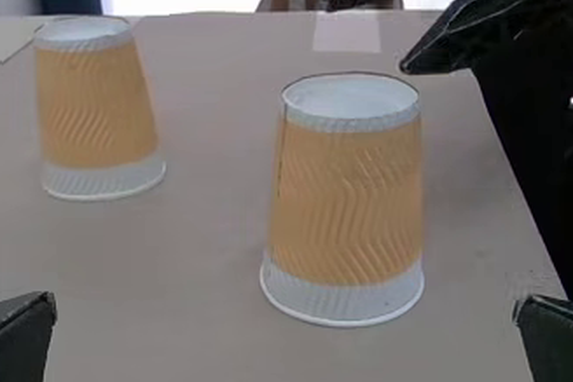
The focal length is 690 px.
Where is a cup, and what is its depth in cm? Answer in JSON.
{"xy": [343, 259], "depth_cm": 26.8}
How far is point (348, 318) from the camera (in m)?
0.28
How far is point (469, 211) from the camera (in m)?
0.34
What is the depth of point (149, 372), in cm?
26.0
